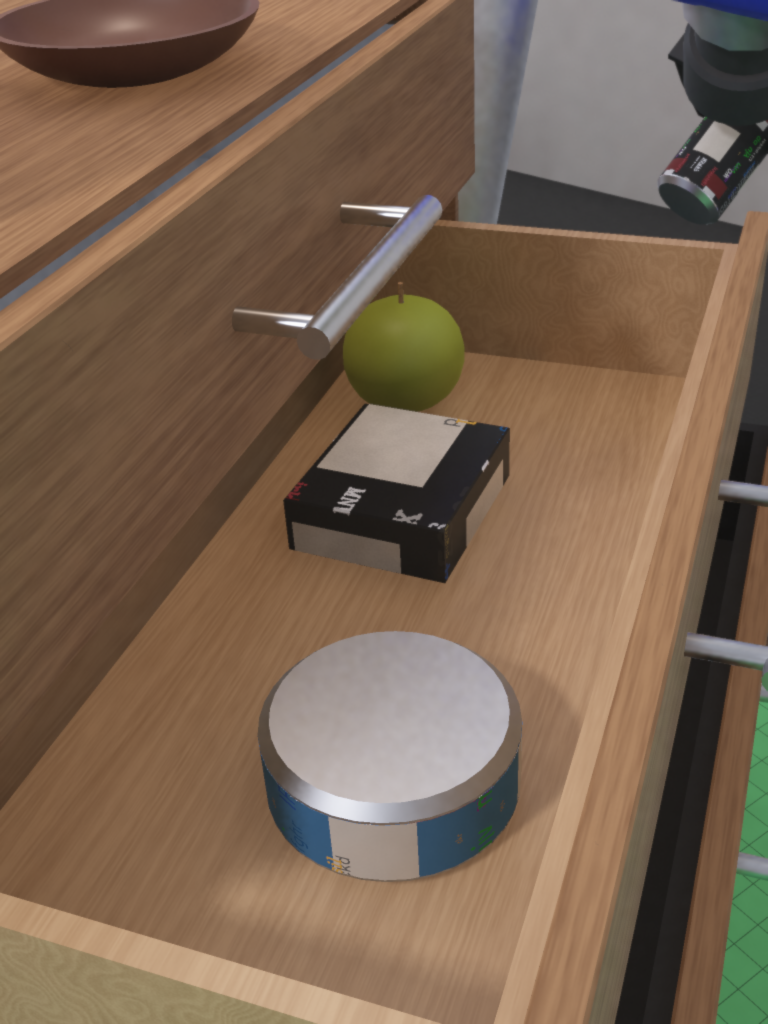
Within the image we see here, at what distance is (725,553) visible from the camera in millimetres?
654

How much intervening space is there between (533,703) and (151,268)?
209 millimetres

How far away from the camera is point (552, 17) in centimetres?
339.7

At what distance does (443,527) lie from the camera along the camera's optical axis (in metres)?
0.471

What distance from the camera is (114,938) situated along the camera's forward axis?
270 mm

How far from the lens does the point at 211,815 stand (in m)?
0.391

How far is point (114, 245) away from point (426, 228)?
149 millimetres

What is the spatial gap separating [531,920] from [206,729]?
0.184m

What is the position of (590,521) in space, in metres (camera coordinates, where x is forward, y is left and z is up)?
(0.516, -0.090, -0.004)

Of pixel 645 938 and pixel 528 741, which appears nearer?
pixel 528 741

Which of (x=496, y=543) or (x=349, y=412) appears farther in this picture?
(x=349, y=412)

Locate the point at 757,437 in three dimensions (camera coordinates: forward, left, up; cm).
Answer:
(61.6, -19.5, 3.9)

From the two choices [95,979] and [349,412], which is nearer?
[95,979]

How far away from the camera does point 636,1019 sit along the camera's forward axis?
1.411ft

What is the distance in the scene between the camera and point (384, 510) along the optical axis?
0.483 metres

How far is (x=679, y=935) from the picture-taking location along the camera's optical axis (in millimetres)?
376

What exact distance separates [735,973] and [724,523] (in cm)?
23.5
